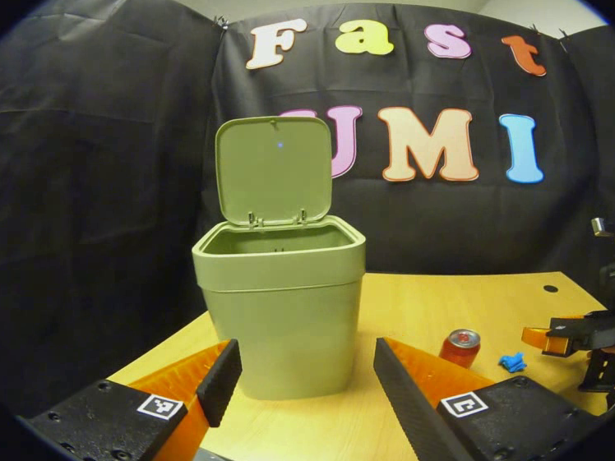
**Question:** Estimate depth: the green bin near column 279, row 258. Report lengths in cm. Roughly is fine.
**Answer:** Around 27 cm.

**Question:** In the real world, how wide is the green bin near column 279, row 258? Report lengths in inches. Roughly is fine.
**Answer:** Approximately 7 in.

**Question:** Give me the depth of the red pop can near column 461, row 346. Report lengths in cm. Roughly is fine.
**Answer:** About 29 cm.

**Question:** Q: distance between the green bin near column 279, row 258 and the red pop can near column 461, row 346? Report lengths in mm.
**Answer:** Straight line: 297 mm.

